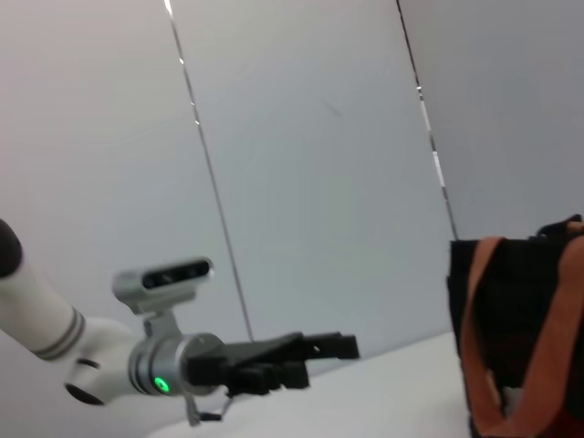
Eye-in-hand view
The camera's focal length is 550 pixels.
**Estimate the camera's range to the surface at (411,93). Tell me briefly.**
I'd say 101.6 cm.

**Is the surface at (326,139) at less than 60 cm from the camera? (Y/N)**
N

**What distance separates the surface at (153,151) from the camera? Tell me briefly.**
Looks like 89.3 cm.

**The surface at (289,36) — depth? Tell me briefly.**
I'd say 96.6 cm.

